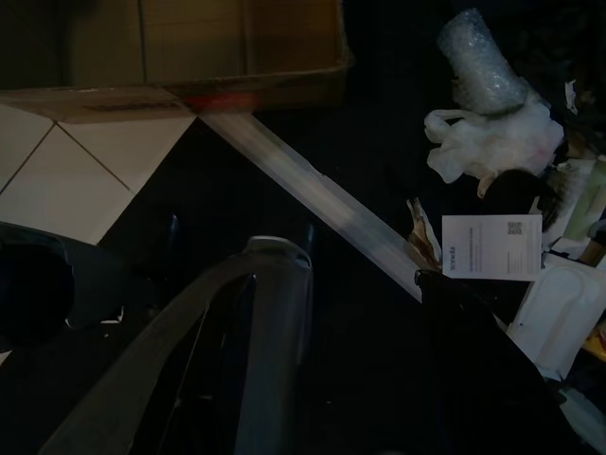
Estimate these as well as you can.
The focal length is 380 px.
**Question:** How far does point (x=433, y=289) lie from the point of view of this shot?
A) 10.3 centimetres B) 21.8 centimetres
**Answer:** A)

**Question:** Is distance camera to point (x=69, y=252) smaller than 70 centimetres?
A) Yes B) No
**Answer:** A)

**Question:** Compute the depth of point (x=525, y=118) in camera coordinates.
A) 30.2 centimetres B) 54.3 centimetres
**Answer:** B)

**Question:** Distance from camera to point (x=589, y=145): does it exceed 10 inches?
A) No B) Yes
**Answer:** B)

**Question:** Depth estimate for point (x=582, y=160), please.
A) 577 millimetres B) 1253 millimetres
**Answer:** A)

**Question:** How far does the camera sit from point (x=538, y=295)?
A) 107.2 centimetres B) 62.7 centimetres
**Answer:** B)

